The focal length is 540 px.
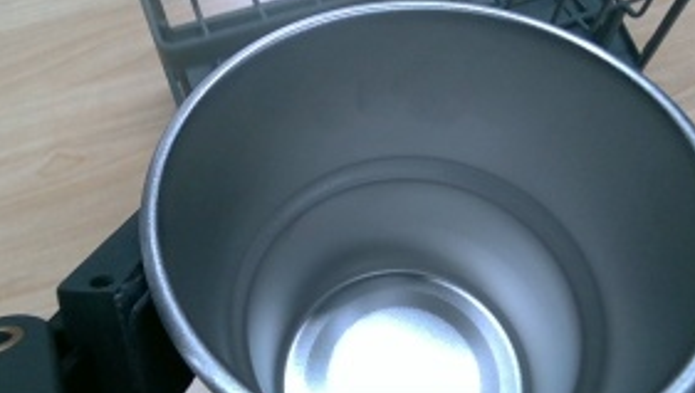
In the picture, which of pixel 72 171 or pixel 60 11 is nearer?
pixel 72 171

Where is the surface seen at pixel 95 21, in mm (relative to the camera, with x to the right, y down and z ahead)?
(-144, -101, 313)

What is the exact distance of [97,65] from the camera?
0.29 m

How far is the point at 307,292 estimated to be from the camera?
0.11 m

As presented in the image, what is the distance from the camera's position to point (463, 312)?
115 millimetres

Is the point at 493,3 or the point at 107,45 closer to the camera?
the point at 493,3

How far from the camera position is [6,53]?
300 mm

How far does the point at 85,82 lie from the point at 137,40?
38 mm

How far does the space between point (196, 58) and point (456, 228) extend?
0.402ft

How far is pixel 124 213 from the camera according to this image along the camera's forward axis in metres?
0.25

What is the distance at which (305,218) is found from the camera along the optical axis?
10.0cm

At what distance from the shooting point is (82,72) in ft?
0.96

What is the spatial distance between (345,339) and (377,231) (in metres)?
0.03

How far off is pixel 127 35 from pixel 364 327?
25.9 centimetres

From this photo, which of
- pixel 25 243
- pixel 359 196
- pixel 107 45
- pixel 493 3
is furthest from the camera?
pixel 107 45

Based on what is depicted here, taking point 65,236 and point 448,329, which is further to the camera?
point 65,236

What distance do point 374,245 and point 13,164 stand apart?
0.734ft

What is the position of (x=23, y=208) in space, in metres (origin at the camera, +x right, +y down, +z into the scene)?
(-0.148, 0.006, 0.249)

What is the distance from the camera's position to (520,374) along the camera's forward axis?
0.344 ft

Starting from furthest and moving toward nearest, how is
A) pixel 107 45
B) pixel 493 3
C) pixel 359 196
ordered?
1. pixel 107 45
2. pixel 493 3
3. pixel 359 196

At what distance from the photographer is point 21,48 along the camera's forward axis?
30.1 cm

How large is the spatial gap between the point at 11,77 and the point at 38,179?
7.2 cm

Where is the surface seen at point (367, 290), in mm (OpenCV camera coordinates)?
(5, 21, 119)
